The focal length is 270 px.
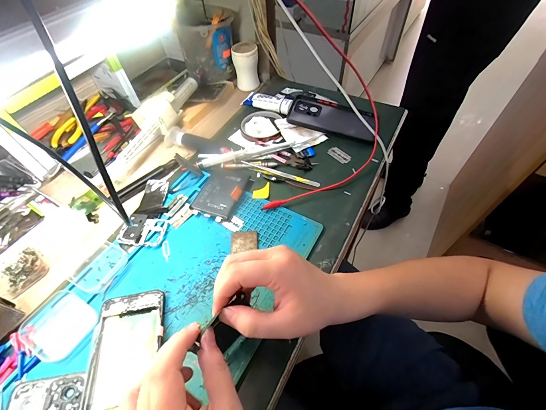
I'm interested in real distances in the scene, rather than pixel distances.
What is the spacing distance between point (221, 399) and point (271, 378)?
0.317ft

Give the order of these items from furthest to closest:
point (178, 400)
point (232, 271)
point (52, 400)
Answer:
point (52, 400) > point (232, 271) > point (178, 400)

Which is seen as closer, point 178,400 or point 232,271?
point 178,400

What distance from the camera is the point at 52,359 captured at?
0.293 meters

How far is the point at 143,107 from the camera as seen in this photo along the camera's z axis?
1.650 ft

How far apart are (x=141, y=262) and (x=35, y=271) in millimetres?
145

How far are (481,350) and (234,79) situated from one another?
786mm

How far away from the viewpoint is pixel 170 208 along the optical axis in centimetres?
41.3

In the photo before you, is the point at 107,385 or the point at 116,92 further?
the point at 116,92

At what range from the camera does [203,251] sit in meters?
0.372

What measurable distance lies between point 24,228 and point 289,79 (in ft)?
1.863

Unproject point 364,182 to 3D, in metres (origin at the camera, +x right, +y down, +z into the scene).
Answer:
(0.145, -0.037, 0.432)

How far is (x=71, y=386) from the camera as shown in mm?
281

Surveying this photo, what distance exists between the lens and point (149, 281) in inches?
13.72

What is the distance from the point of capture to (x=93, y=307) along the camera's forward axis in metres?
0.328

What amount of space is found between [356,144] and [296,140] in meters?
0.105

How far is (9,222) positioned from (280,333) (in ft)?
1.500

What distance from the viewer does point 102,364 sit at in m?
0.289

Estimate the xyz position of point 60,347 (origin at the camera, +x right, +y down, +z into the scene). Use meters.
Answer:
(-0.235, 0.157, 0.301)

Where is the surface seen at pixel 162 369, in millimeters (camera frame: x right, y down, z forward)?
(-78, 115, 191)

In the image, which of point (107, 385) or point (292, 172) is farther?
point (292, 172)

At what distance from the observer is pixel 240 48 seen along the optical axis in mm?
562

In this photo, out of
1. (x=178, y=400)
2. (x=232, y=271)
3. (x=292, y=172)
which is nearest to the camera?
(x=178, y=400)
